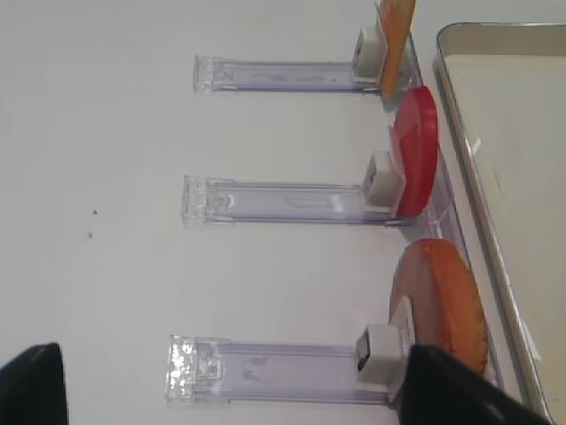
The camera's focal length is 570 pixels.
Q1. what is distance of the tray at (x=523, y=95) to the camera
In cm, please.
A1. 44.5 cm

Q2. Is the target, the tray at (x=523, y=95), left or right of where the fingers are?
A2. Right

